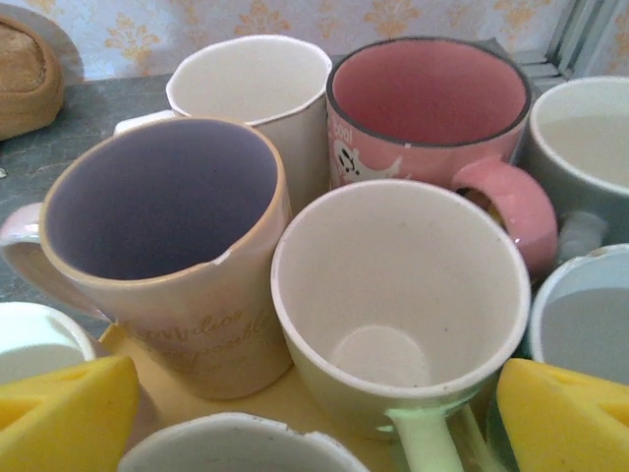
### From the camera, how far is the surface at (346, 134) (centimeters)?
It's about 15.7 centimeters away.

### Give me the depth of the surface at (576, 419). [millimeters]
Its depth is about 67 millimeters.

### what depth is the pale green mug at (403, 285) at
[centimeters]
Somewhere near 18.2 centimeters.

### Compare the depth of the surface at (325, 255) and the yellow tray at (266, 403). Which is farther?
It's the yellow tray at (266, 403).

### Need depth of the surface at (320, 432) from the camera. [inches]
7.4 inches, roughly.

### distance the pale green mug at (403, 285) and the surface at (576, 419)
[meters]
It's about 0.115 meters.

